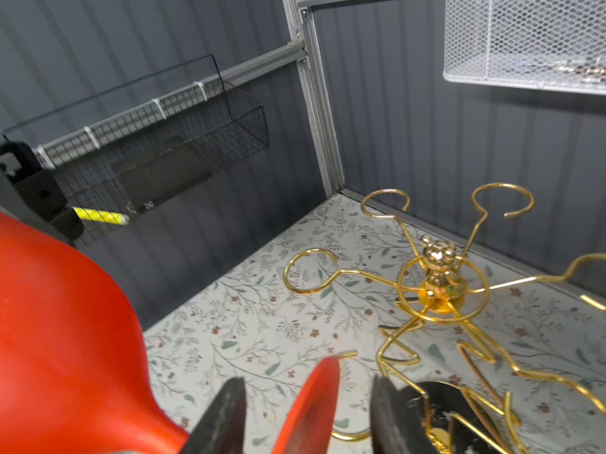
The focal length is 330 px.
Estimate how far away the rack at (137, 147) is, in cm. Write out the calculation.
Real span ≈ 22.3 cm
Edges: (116, 87), (172, 197)
Apparent span = √((172 - 116)² + (197 - 87)²) = 123 px
Distance = focal length × real span / apparent span = 330 × 22.3 / 123 = 59.8 cm
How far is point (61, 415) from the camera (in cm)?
9.7
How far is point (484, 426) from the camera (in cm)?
41.1
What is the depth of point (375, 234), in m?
0.766
